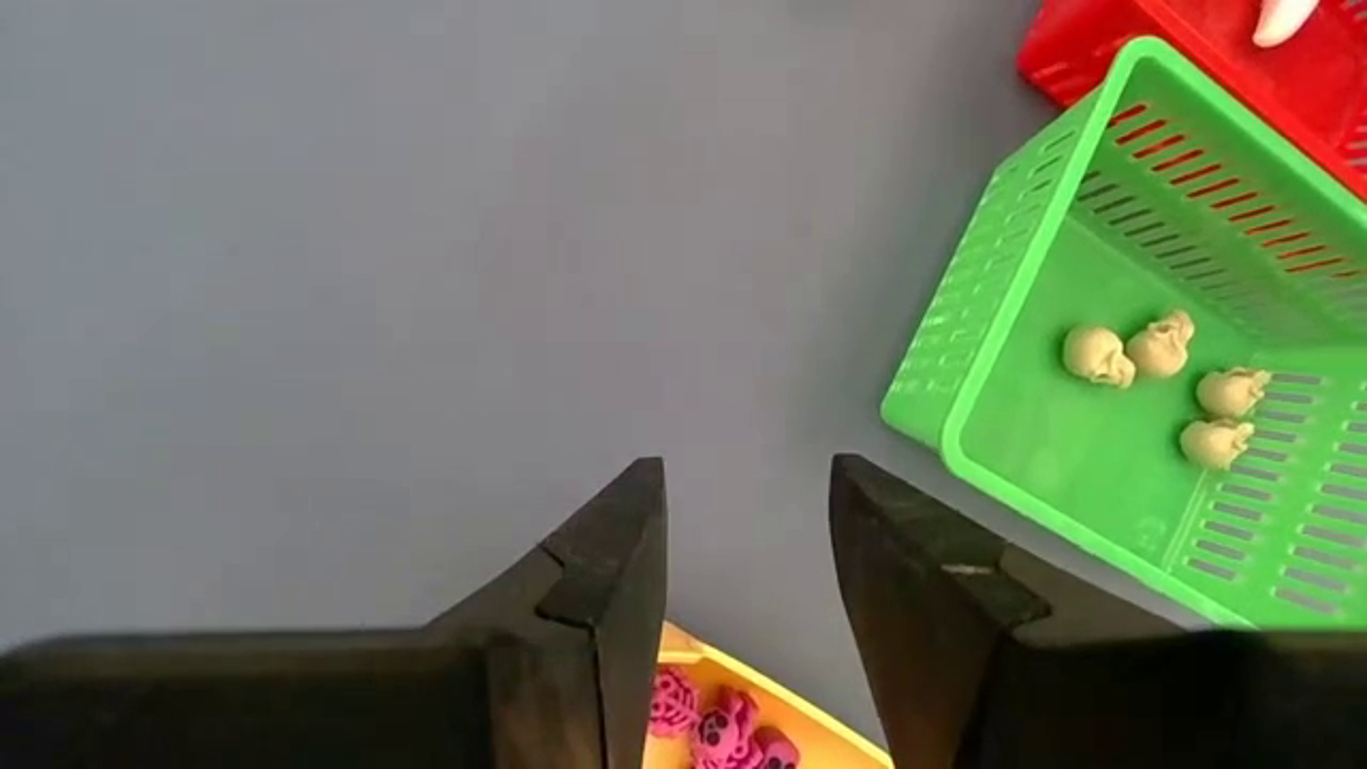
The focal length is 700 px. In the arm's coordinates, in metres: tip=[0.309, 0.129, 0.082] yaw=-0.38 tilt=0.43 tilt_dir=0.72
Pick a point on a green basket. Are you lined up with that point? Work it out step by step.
Green basket: at (1156, 212)
Going straight down, the gripper lands at: (652, 460)
Offset right in the picture ≈ 0.147 m
Offset up in the picture ≈ 0.073 m
Picture right, in the arm's axes = (cos(yaw), sin(yaw)) = (cos(-0.38), sin(-0.38)) = (0.929, -0.371)
Picture up, in the arm's axes = (-sin(yaw), cos(yaw)) = (0.371, 0.929)
Move = offset right × picture right + offset up × picture up = 0.147 × (0.929, -0.371) + 0.073 × (0.371, 0.929) = (0.164, 0.013) m
Goal = tip + move = (0.309, 0.129) + (0.164, 0.013) = (0.473, 0.142) m
Distance to move = √(0.164² + 0.013²) = 0.165 m
Lined up (within 0.02 m)? 0.165 ≥ 0.02, so no
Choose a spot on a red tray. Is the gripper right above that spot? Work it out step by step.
Red tray: at (1297, 82)
Going straight down, the gripper lands at: (652, 460)
Offset right in the picture ≈ 0.226 m
Offset up in the picture ≈ 0.128 m
Picture right, in the arm's axes = (cos(yaw), sin(yaw)) = (cos(-0.38), sin(-0.38)) = (0.929, -0.371)
Picture up, in the arm's axes = (-sin(yaw), cos(yaw)) = (0.371, 0.929)
Move = offset right × picture right + offset up × picture up = 0.226 × (0.929, -0.371) + 0.128 × (0.371, 0.929) = (0.257, 0.035) m
Goal = tip + move = (0.309, 0.129) + (0.257, 0.035) = (0.566, 0.164) m
Distance to move = √(0.257² + 0.035²) = 0.259 m
Lined up (within 0.02 m)? 0.259 ≥ 0.02, so no
